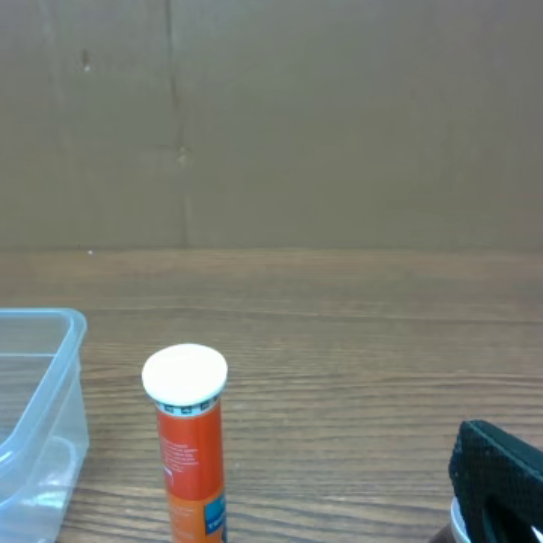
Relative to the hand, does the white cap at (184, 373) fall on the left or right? left
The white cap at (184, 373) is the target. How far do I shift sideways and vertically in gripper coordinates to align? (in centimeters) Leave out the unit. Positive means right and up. (-1.2, -4.8)
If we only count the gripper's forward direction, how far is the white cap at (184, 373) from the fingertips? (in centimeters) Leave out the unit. 9.0
